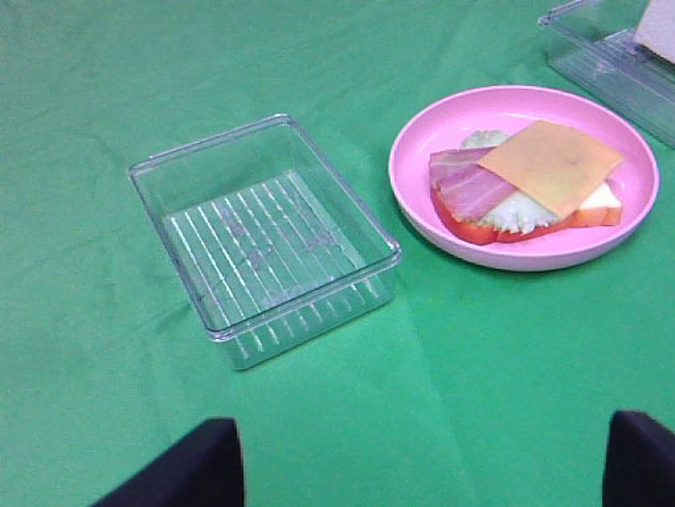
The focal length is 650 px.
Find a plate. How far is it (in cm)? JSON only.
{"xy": [507, 109], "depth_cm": 58.6}
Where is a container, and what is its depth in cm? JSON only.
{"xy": [281, 254], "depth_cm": 49.8}
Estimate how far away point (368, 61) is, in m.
0.68
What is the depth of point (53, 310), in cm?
46.5
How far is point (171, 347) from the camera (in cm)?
44.3
